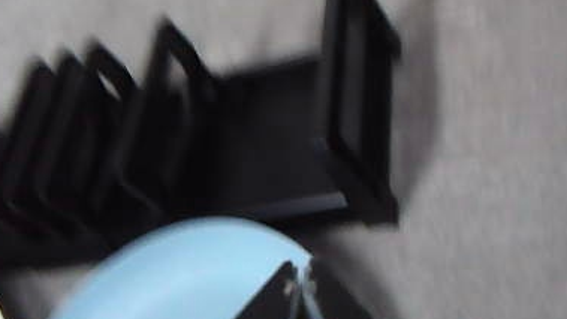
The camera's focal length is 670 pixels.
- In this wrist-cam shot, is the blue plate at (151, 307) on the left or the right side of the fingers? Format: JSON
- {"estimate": "left"}
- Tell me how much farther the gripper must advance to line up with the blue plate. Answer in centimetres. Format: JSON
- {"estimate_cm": 18}
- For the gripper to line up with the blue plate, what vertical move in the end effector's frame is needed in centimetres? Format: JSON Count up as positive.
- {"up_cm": -13}
